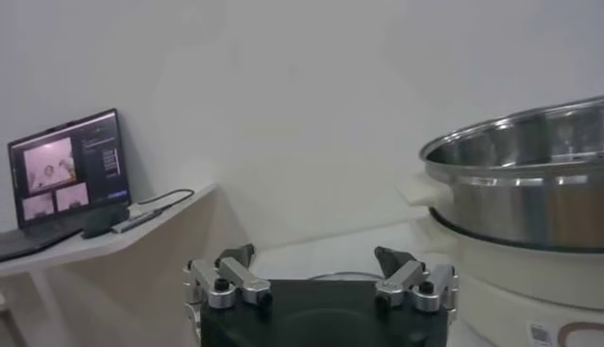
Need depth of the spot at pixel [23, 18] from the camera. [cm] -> 79.5cm
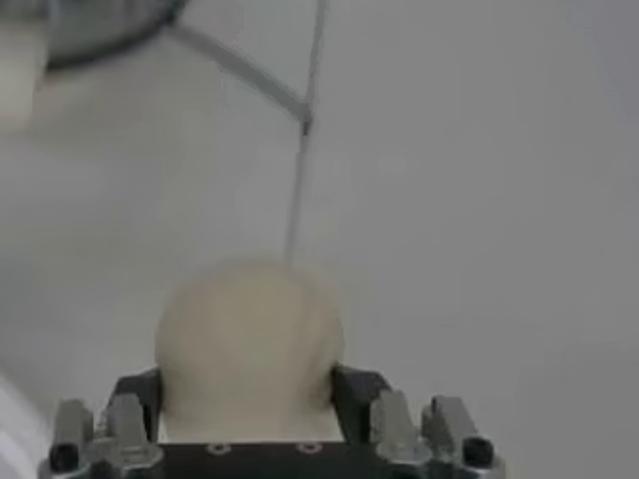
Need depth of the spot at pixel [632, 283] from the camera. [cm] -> 88.4cm
